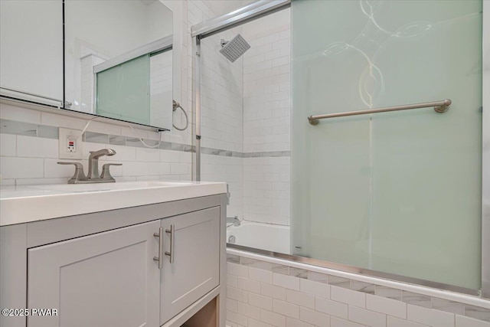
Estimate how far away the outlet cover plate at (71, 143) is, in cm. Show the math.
Opposite edges: (70, 129), (70, 159)
Physical size: about 13.6 cm
Apparent size = 159 - 129 = 30 px
Focal length: about 250 px
Distance from the camera = focal length * physical size / apparent size = 250 * 13.6 / 30 = 113.3 cm
